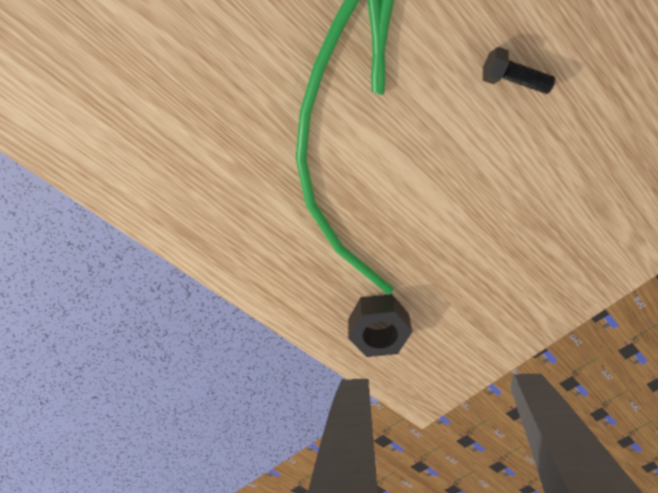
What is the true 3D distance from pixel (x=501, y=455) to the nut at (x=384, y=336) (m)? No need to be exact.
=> 1.30 m.
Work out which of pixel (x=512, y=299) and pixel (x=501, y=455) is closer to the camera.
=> Pixel (x=512, y=299).
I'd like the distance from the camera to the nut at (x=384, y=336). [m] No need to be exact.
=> 0.36 m.
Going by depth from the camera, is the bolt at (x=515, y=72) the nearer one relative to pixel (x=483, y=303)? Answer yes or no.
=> Yes.
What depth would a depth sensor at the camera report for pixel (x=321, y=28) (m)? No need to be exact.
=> 0.27 m.
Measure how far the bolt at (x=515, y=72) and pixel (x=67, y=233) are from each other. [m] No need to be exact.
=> 0.28 m.
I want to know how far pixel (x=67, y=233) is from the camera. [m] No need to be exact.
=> 0.33 m.
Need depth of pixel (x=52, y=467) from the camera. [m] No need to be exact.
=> 0.46 m.
